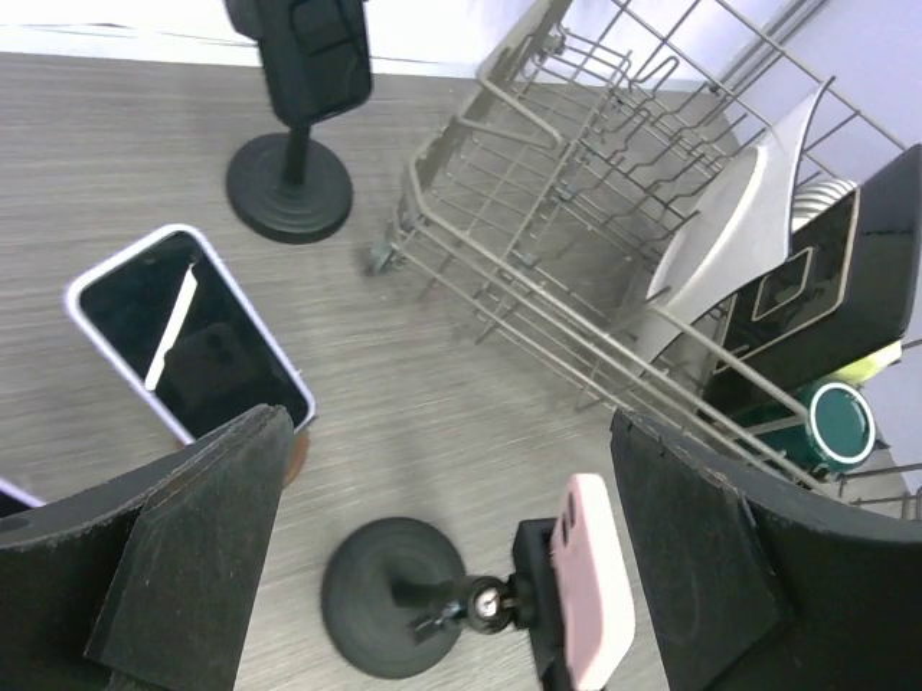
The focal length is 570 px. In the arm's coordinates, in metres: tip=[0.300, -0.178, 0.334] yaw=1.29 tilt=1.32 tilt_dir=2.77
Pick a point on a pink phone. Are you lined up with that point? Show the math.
Pink phone: at (597, 601)
Where the gripper would land if lowered straight down: (310, 538)
Gap right in the picture ≈ 0.082 m
Gap up in the picture ≈ -0.044 m
Picture right, in the arm's axes = (cos(yaw), sin(yaw)) = (cos(1.29), sin(1.29)) = (0.277, 0.961)
Picture up, in the arm's axes = (-sin(yaw), cos(yaw)) = (-0.961, 0.277)
Move = gap right × picture right + gap up × picture up = 0.082 × (0.277, 0.961) + (-0.044) × (-0.961, 0.277) = (0.065, 0.067) m
Target = tip + move = (0.300, -0.178) + (0.065, 0.067) = (0.365, -0.111) m
Length of the move = √(0.065² + 0.067²) = 0.093 m
Lined up (within 0.02 m)? 0.093 ≥ 0.02, so no
